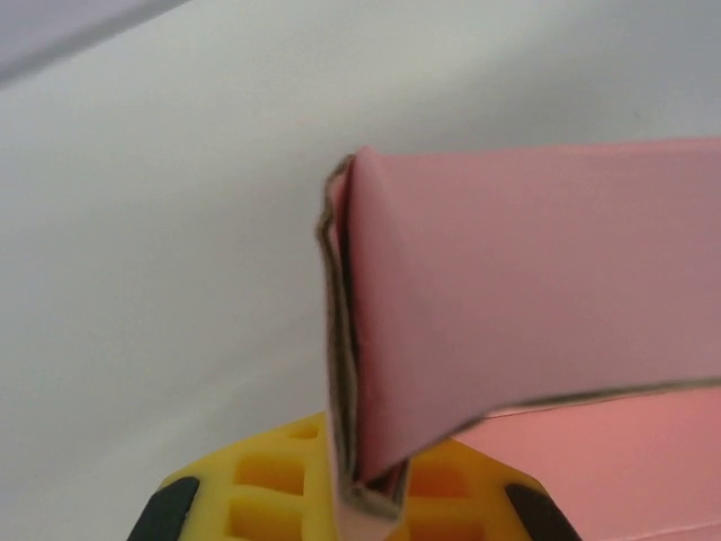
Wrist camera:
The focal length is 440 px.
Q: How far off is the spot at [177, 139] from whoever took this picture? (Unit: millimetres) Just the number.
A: 297
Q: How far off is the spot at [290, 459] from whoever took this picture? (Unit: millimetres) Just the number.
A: 71
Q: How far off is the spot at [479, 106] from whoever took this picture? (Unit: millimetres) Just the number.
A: 294
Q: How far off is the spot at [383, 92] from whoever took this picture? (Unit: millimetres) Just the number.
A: 302
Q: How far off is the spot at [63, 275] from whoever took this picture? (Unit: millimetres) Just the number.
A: 267
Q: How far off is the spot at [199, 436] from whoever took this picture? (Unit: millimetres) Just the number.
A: 231
